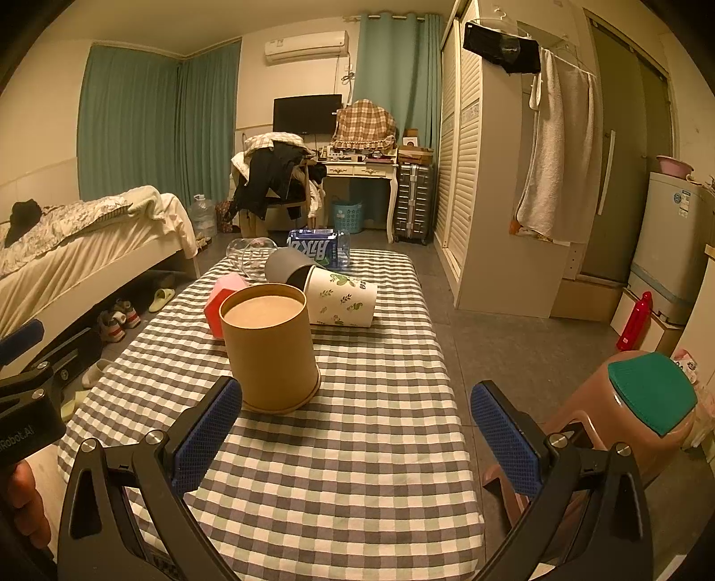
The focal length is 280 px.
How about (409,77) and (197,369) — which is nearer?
(197,369)

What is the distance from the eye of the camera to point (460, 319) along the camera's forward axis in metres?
1.33

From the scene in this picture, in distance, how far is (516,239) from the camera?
1.19 m

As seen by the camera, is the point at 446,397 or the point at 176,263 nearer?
the point at 446,397

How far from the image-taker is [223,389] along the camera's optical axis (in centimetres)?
9.3

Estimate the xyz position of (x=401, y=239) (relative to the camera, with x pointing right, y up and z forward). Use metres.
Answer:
(0.399, 0.560, 2.487)

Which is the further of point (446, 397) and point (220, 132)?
point (220, 132)

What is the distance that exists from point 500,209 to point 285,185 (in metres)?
1.24

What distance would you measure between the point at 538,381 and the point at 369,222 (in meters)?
2.24

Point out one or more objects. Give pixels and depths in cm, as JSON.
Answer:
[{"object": "checked desk", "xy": [358, 447], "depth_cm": 19.5}, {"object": "tan cardboard cup", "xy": [270, 351], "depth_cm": 19.6}]

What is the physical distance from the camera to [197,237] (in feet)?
7.45

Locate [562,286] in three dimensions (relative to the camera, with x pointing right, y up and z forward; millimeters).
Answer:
(1176, 76, 1263)

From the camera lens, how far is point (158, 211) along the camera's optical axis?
1.18 metres

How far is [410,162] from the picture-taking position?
2176mm

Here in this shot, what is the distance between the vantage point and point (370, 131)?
7.437ft

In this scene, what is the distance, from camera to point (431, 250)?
2289mm

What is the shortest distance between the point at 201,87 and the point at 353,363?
396.2 centimetres

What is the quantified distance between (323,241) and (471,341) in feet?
3.14
